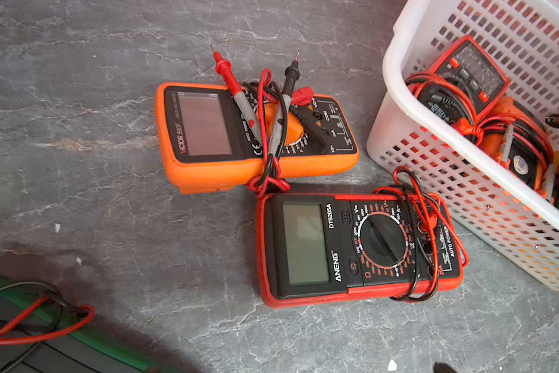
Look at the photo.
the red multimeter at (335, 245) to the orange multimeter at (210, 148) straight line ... 0.119m.
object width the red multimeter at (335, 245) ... 0.084m.
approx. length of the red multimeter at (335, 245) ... 0.140m.
